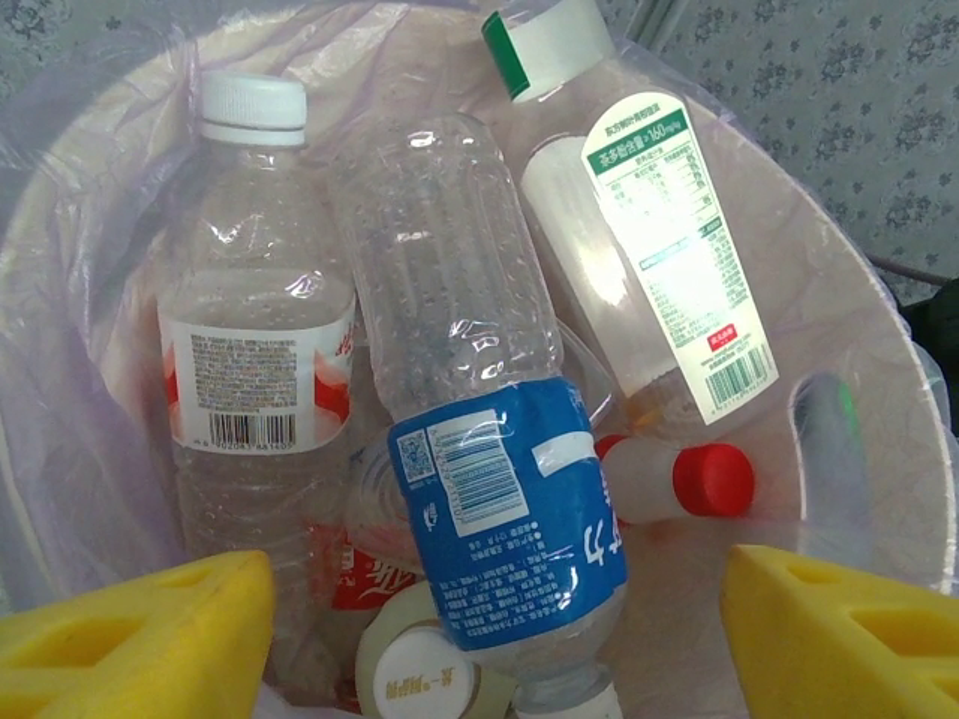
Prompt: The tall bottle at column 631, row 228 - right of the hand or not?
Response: yep

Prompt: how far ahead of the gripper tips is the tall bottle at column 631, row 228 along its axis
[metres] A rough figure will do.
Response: 0.13 m

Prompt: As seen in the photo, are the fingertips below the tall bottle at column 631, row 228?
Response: yep

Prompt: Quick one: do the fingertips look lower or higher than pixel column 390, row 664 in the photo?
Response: higher

